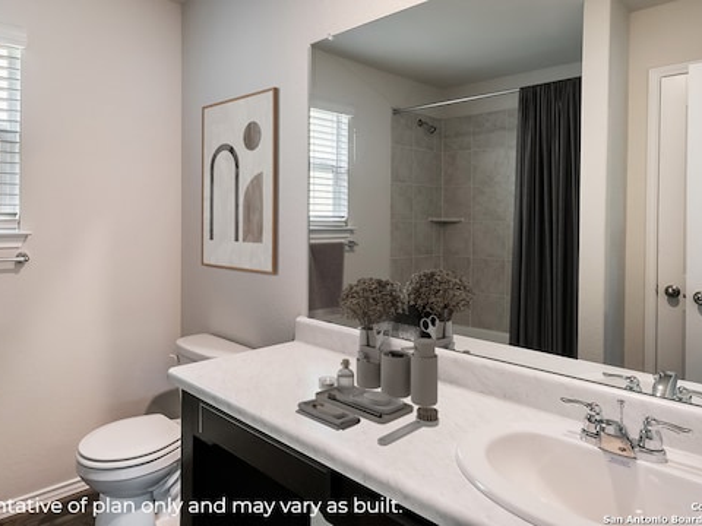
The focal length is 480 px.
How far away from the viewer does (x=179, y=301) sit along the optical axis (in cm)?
248

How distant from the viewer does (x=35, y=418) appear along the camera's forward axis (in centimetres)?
198

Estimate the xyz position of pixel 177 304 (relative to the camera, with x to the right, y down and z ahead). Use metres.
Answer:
(-0.93, 0.22, 2.47)

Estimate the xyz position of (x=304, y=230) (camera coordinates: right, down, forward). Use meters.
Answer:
(-0.18, -0.13, 1.83)

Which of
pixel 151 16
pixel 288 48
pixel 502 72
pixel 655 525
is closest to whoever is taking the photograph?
pixel 655 525

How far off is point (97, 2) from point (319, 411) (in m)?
2.12

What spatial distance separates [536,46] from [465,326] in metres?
0.77

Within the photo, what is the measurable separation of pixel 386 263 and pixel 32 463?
5.86ft

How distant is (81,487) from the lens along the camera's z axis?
83.0 inches

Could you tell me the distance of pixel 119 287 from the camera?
2226 mm

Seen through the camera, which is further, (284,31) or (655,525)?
(284,31)

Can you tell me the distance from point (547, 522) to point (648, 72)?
93 centimetres

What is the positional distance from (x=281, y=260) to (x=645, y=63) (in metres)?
1.31

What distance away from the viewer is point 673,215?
1.07 metres

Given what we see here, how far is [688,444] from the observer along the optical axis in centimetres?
102

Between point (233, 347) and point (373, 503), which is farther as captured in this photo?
point (233, 347)

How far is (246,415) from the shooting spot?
1.14m

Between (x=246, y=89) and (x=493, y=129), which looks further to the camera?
(x=246, y=89)

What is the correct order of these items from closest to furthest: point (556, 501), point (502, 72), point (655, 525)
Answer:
point (655, 525) < point (556, 501) < point (502, 72)

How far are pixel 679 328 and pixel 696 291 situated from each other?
84mm

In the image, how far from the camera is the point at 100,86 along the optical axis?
210 centimetres

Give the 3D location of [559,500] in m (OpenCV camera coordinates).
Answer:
(0.41, 0.47, 0.99)

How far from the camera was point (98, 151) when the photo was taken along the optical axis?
2.11 meters
